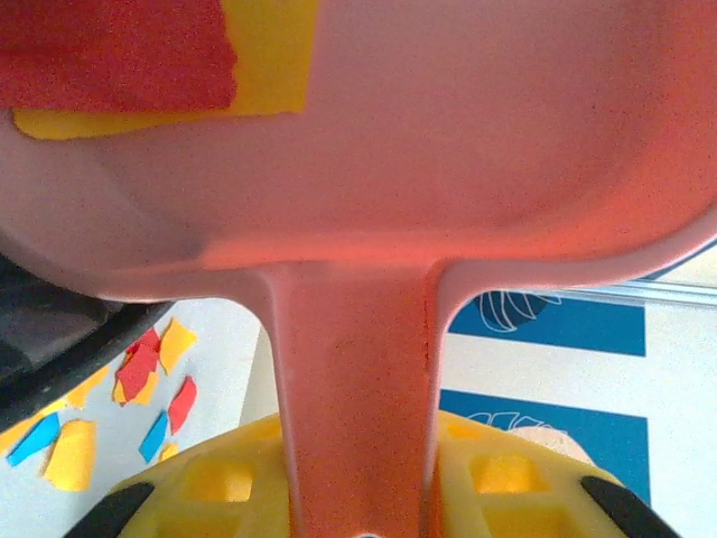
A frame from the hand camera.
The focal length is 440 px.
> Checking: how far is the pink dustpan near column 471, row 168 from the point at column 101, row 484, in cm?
roughly 52.9 centimeters
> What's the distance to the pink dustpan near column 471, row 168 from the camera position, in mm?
Approximately 96 millimeters.
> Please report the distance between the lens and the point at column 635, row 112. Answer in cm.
Its depth is about 8.9 centimeters.
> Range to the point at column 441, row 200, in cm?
Looks like 9.6 centimeters.
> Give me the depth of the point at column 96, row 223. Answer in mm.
Around 84 millimeters.
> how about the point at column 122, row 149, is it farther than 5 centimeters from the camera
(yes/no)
Yes
